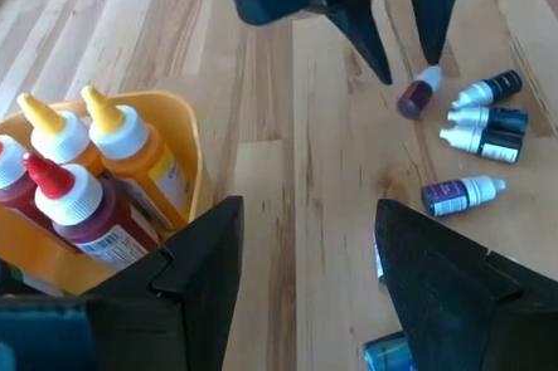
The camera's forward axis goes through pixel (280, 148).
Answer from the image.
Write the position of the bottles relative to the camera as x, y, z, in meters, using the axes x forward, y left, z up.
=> 0.243, -0.110, -0.027
